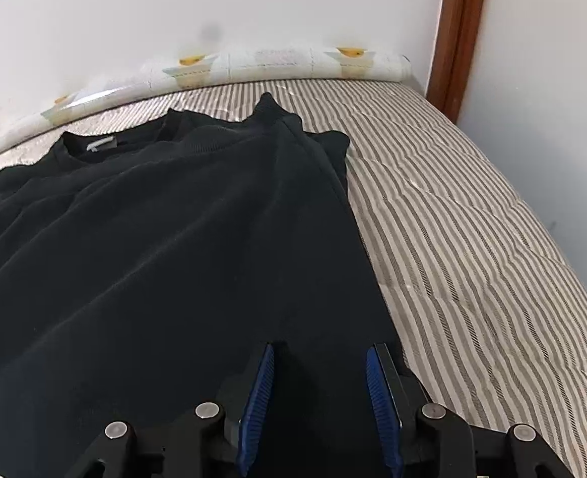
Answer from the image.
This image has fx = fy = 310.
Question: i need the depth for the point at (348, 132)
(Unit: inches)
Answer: It's about 12.1 inches away.

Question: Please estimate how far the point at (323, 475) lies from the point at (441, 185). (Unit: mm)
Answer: Straight line: 239 millimetres.

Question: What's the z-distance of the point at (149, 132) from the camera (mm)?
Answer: It's roughly 295 millimetres from the lens.

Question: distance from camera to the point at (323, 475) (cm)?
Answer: The camera is 9.5 centimetres from the point at (323, 475).

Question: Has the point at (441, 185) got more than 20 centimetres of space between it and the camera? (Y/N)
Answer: Y

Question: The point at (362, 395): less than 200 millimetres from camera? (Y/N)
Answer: Y

